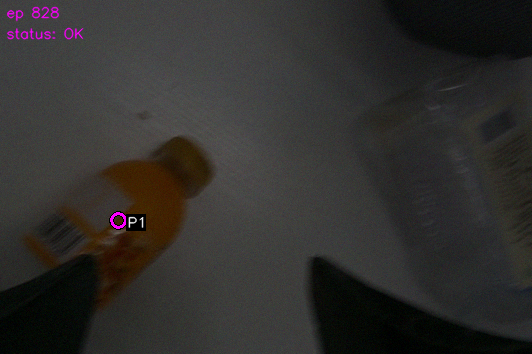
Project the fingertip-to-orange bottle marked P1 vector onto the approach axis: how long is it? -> 1.9 inches
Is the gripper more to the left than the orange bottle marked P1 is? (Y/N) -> N
